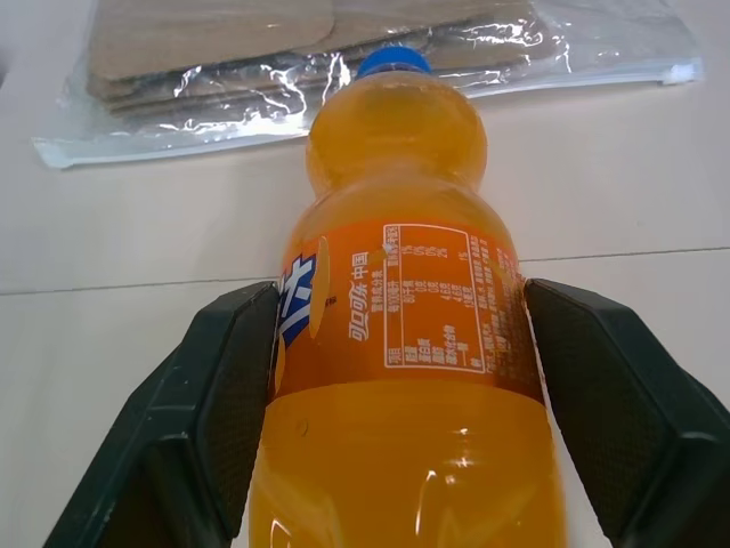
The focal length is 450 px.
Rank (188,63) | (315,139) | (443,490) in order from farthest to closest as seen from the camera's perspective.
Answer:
1. (188,63)
2. (315,139)
3. (443,490)

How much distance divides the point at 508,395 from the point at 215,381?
4.9cm

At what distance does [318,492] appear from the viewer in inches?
2.85

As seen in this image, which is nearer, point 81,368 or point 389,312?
point 389,312

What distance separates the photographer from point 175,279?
0.505 ft

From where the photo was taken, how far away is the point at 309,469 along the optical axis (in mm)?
74

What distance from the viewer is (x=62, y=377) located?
137 millimetres

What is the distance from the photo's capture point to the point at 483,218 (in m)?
0.10

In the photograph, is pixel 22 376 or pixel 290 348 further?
pixel 22 376

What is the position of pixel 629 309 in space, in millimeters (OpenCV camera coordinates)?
(44, 6, 75)

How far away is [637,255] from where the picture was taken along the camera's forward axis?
14.7 centimetres

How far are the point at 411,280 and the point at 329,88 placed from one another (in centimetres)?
11.5

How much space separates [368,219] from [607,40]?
0.17 m

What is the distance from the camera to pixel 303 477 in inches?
2.93

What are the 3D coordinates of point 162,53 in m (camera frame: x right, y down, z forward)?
(-0.083, -0.092, 0.182)

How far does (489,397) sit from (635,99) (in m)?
0.17

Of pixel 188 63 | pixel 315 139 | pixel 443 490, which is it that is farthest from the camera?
pixel 188 63

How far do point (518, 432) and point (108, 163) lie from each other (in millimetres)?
187

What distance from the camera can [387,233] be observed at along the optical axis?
0.09 metres

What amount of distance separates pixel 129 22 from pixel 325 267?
18.7 centimetres

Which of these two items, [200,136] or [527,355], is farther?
[200,136]

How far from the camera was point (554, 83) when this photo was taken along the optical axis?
0.17 m

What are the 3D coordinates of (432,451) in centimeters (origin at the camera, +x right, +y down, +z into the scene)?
(1.1, 2.7, 7.0)
